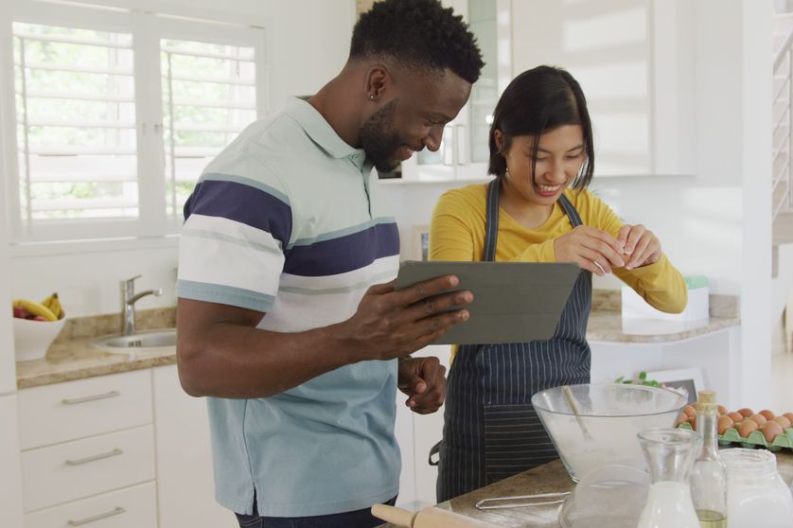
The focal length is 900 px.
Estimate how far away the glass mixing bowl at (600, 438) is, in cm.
130.5
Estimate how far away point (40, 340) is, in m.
2.88
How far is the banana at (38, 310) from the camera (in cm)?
296.3
